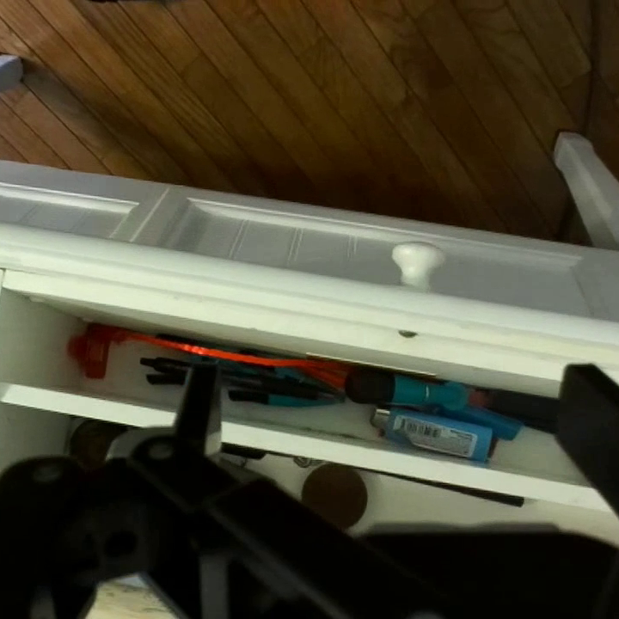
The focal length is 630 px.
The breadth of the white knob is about 2.3 cm.
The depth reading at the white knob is 33.8 cm.
